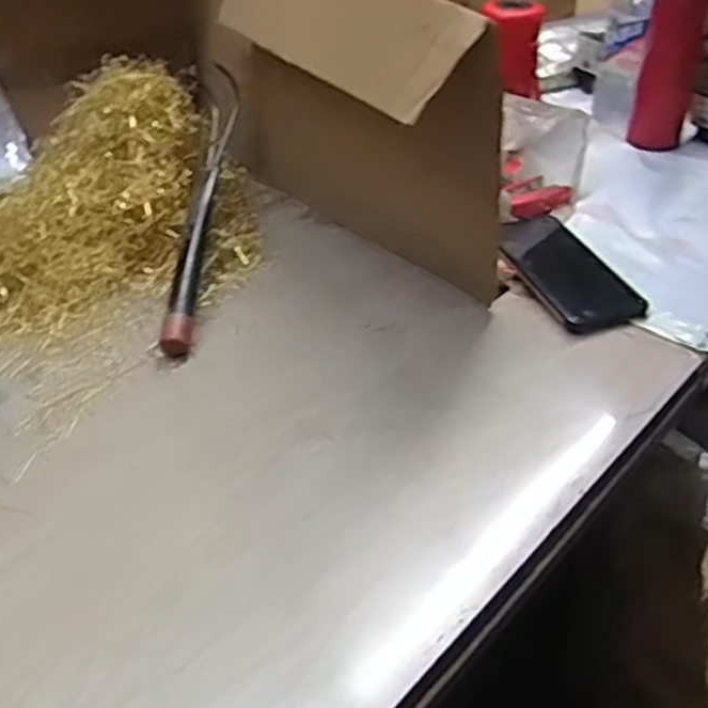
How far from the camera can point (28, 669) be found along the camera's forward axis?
0.46 meters

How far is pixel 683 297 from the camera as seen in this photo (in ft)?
2.38

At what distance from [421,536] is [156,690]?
193 mm

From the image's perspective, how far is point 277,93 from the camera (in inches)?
32.75

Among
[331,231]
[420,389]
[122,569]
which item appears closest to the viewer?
[122,569]

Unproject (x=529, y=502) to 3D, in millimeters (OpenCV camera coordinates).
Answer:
(120, 101, 557)

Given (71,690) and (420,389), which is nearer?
(71,690)

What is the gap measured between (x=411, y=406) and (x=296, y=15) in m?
0.36

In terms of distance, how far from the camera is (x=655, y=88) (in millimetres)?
1046

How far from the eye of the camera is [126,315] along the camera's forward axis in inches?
28.77

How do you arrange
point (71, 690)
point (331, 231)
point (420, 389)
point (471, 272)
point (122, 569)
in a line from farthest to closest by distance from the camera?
1. point (331, 231)
2. point (471, 272)
3. point (420, 389)
4. point (122, 569)
5. point (71, 690)

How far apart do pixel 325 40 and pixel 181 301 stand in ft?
0.84

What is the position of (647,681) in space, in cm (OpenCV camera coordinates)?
(27.1, 30.3, 76.3)

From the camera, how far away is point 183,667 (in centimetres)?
46.4

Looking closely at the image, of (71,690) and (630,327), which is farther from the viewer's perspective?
(630,327)

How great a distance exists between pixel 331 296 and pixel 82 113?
31.4 cm

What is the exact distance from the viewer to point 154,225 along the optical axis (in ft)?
2.58

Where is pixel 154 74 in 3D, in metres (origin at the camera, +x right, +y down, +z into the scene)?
(-0.205, -0.287, 0.798)

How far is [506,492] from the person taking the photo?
0.57m

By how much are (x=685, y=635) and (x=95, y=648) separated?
0.53m

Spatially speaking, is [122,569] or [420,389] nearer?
[122,569]

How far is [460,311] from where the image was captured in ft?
2.37
